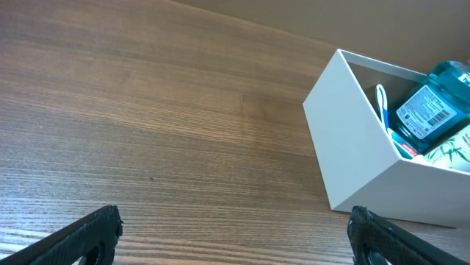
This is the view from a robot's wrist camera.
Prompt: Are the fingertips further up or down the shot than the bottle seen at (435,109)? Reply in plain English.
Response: The fingertips are further down in the shot.

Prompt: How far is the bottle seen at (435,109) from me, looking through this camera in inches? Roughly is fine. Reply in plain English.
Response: The depth is 13 inches.

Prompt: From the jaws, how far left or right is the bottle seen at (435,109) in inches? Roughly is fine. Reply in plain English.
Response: I'd say 11 inches right.

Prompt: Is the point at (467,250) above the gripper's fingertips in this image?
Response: No.

